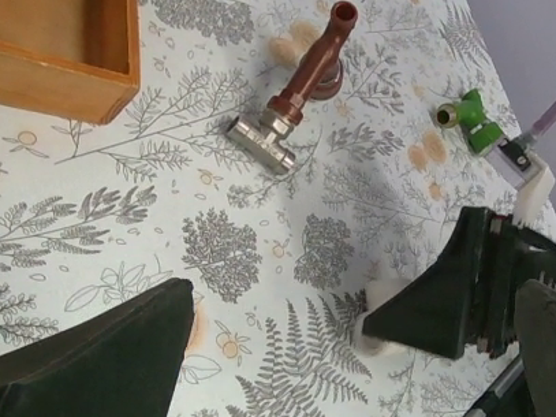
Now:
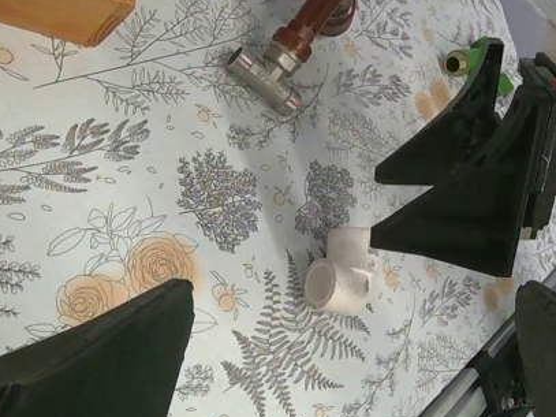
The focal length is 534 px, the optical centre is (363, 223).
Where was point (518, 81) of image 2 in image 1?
[512, 127]
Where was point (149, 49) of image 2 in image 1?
[155, 123]
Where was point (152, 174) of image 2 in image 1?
[159, 234]
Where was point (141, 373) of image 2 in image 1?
on the gripper
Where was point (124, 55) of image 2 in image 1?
[133, 130]
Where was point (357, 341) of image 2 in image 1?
[359, 383]
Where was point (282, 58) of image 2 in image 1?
[275, 123]
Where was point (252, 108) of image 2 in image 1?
[250, 170]
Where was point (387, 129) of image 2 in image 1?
[381, 180]
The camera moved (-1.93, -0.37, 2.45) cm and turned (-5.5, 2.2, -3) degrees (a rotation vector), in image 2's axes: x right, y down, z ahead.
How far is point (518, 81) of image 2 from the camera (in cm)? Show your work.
Same point in image 1: (512, 127)
Lens distortion: small
With the camera's turn undone = (512, 127) rotated by (5.5, -2.2, 3) degrees = (499, 82)
Parallax in x = 499 - 518 = -19 px
Pixels from centre = 499 - 363 = 136 px
Depth = (focal length · move right - pixels from centre · move ahead) / parallax = (534 · (-1.93) - 136 · 2.45) / (-19) = (-1030.62 - 333.2) / (-19) = -1363.82 / (-19) = 71.8 cm
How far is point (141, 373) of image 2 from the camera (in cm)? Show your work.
Same point in image 1: it moves with the camera, so can't triangulate
Depth ≈ 11.6 cm
